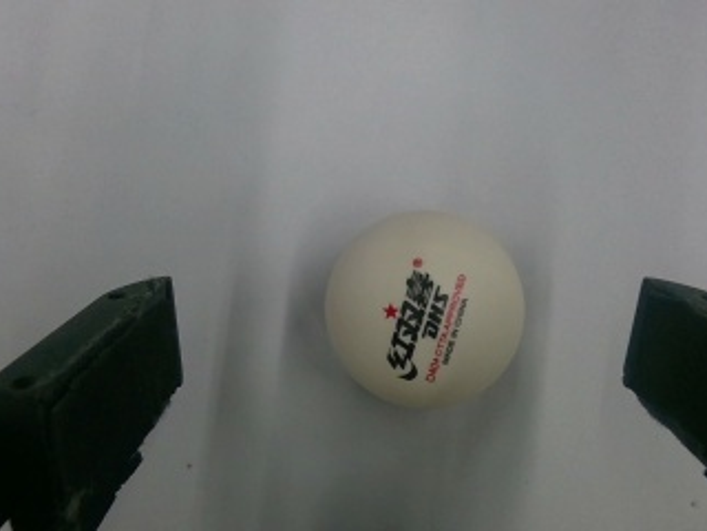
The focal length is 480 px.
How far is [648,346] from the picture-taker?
0.275 feet

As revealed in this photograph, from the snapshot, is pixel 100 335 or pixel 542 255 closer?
pixel 100 335

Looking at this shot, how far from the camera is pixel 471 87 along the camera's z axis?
130 mm

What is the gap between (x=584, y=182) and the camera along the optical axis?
12.8 centimetres

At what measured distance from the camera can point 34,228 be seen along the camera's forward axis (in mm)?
128

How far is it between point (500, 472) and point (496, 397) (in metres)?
0.019

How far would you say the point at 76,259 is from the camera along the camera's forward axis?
128mm

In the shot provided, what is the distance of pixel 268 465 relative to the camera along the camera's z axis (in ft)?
0.407

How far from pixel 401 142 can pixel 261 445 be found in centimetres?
8.8

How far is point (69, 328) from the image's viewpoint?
2.84 inches

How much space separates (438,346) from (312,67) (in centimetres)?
8.6

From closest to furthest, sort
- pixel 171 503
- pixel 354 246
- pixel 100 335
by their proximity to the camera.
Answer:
pixel 100 335
pixel 354 246
pixel 171 503

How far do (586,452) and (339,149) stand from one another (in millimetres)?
103

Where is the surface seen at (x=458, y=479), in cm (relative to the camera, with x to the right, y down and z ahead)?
(2.7, 5.5, 12.4)

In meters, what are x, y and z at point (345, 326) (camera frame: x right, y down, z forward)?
(-0.001, 0.012, 0.093)

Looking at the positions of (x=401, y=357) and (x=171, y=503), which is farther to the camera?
(x=171, y=503)

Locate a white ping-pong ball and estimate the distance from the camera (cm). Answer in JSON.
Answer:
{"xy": [425, 306], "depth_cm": 8.5}

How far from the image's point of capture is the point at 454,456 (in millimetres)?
124
